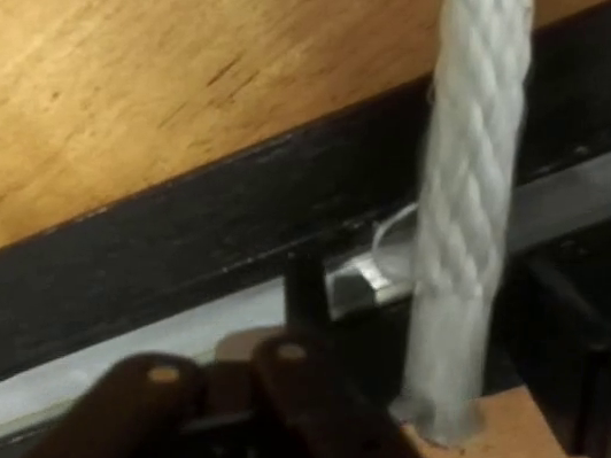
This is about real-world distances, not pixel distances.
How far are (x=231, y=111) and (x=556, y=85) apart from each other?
0.094 m

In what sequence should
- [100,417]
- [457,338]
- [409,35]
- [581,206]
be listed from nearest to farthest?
[100,417] < [457,338] < [581,206] < [409,35]

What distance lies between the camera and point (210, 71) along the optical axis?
0.753ft

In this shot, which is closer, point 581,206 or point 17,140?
point 581,206

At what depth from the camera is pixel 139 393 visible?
113 mm

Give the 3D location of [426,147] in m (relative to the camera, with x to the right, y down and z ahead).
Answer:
(0.023, -0.015, 0.160)

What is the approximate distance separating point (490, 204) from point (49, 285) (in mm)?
97

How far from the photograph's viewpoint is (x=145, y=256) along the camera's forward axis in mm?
182

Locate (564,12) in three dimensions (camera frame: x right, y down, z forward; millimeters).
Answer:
(66, -56, 218)

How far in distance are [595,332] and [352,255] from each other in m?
0.055

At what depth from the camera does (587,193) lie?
0.174m

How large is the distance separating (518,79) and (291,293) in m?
0.057

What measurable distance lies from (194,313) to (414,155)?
0.059 meters

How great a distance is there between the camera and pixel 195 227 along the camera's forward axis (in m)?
0.180

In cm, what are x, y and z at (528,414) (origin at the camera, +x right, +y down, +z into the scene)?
(6.3, 5.3, 24.3)

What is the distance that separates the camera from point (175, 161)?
236mm

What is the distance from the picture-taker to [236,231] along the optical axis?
17.9 centimetres

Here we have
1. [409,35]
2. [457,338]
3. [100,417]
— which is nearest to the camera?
[100,417]

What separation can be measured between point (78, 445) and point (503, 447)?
17.1 cm

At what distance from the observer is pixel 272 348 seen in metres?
0.127

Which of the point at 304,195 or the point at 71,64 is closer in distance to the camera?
the point at 304,195

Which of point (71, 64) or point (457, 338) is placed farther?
point (71, 64)

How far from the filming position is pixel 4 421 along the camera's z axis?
195 millimetres
